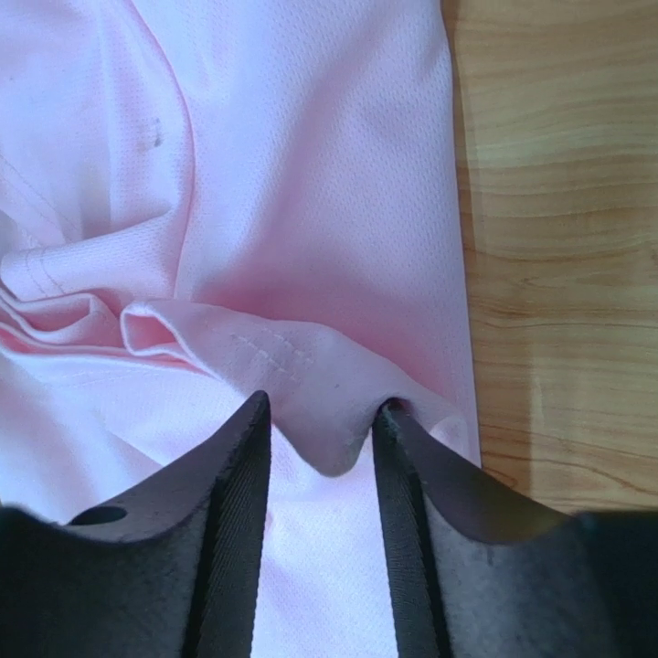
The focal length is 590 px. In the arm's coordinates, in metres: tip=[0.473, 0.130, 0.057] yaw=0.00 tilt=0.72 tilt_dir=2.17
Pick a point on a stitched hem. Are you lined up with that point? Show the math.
Stitched hem: at (279, 354)
Spot straight below the gripper: (324, 394)
Offset right in the picture ≈ -0.016 m
Offset up in the picture ≈ 0.007 m
Picture right, in the arm's axes = (cos(yaw), sin(yaw)) = (cos(0.00), sin(0.00)) = (1.000, 0.000)
Picture up, in the arm's axes = (-sin(yaw), cos(yaw)) = (0.000, 1.000)
Move = offset right × picture right + offset up × picture up = -0.016 × (1.000, 0.000) + 0.007 × (0.000, 1.000) = (-0.016, 0.007) m
New position = tip + move = (0.473, 0.130) + (-0.016, 0.007) = (0.457, 0.137) m
Length of the move = √((-0.016)² + 0.007²) = 0.017 m
Lined up (within 0.02 m)? 0.017 < 0.02, so yes
